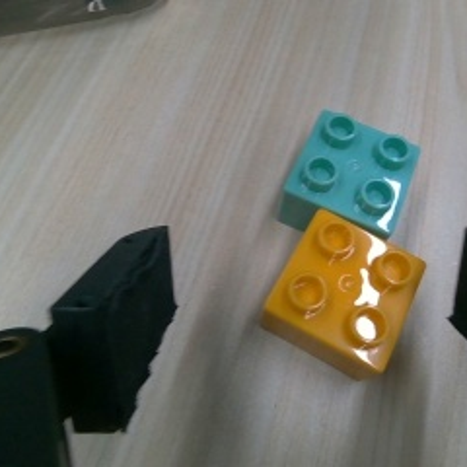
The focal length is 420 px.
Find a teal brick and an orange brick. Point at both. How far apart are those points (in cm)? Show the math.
Teal brick: pixel (355, 170), depth ≈ 12.0 cm
Orange brick: pixel (339, 300), depth ≈ 10.4 cm
Offset across the image ≈ 3.5 cm
Depth offset = 12.0 − 10.4 = 1.6 cm
Straight-line distance = √(offset across the image² + depth offset²) = √(3.5² + 1.6²) = 3.8 cm
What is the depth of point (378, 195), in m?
0.117
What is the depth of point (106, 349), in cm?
6.4
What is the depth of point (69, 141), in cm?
13.8
